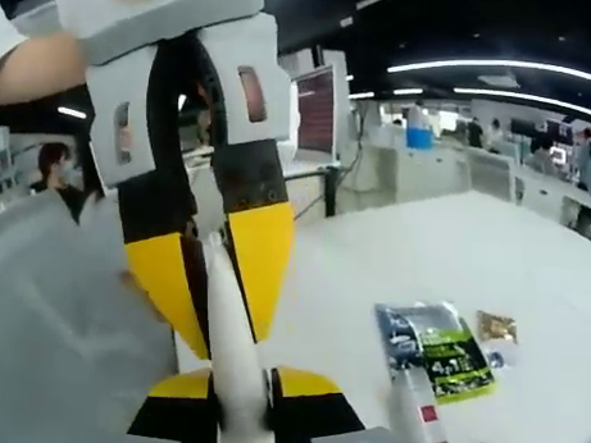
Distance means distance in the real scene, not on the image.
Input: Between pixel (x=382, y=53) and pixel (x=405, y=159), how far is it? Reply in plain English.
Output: In the real scene, pixel (x=405, y=159) and pixel (x=382, y=53) are separated by 112.0 in, point to point.
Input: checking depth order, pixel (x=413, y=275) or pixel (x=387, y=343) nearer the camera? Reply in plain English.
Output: Weighing pixel (x=413, y=275) against pixel (x=387, y=343) for camera distance, the nearer is pixel (x=387, y=343).
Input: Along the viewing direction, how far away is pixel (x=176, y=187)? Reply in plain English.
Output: Measured from the camera, pixel (x=176, y=187) is 3.2 in away.
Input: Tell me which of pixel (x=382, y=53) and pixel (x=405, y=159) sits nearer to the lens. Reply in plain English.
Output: In this photo, of pixel (x=382, y=53) and pixel (x=405, y=159), the one closer to the camera is pixel (x=405, y=159).
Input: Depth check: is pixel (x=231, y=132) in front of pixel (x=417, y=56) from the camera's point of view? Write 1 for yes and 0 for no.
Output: 1
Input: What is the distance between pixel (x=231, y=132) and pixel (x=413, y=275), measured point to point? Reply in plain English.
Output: The estimated distance from pixel (x=413, y=275) to pixel (x=231, y=132) is 15.8 in.
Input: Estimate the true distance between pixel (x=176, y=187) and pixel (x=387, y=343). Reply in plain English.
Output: The distance separating pixel (x=176, y=187) and pixel (x=387, y=343) is roughly 10.9 in.
